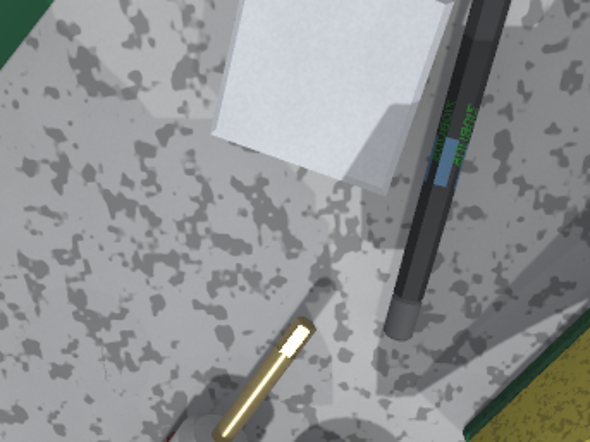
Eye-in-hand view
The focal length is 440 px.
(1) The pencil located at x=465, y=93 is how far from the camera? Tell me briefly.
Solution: 10.2 cm, roughly.
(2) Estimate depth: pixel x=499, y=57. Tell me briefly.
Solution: Approximately 10.7 cm.
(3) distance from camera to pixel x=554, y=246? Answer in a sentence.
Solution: Its depth is about 11.0 cm.
